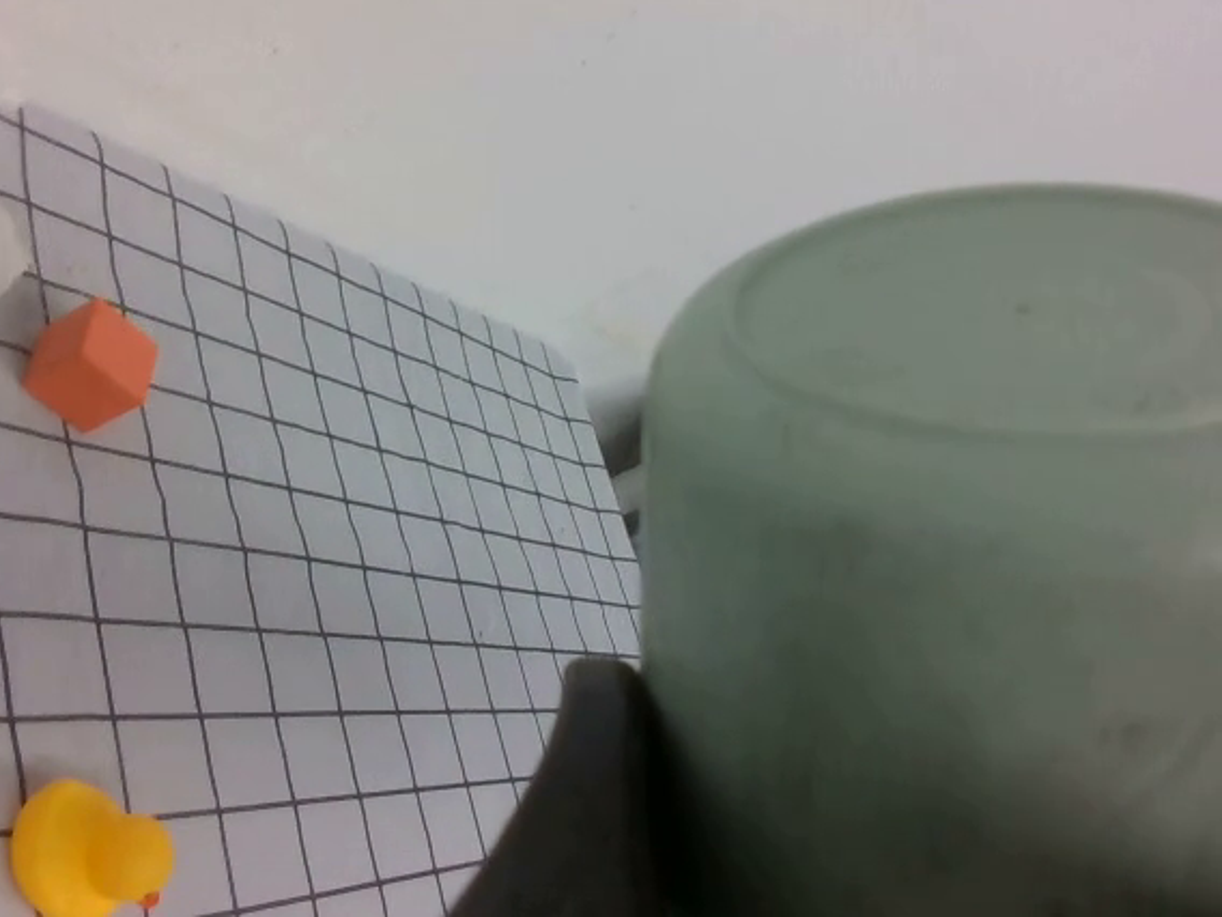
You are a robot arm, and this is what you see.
narrower than 2 centimeters, the orange cube? Return a boolean.
False

distance from camera to the orange cube?
42.9 centimeters.

